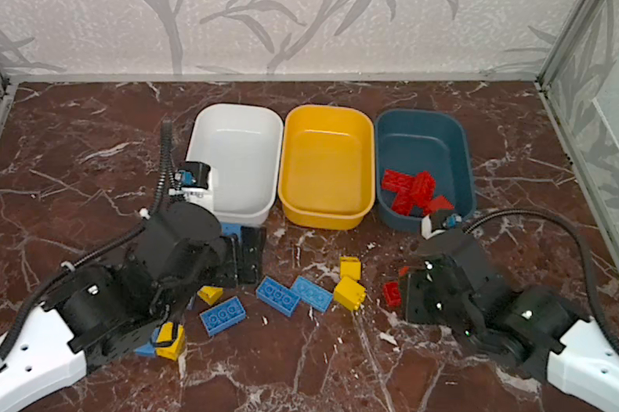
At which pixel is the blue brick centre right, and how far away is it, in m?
(304, 289), 0.930 m
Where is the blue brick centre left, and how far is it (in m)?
(275, 294), 0.907 m
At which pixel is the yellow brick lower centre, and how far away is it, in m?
(349, 290), 0.903 m
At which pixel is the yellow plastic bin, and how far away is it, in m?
(327, 155), 1.085 m
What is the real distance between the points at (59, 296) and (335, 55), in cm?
85.3
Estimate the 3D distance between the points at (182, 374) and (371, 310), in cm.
30.7
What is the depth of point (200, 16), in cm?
115.9
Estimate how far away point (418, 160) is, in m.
1.12
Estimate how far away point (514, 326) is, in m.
0.57
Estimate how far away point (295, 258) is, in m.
0.96
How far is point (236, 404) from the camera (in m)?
0.82
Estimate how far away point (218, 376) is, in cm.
84.8
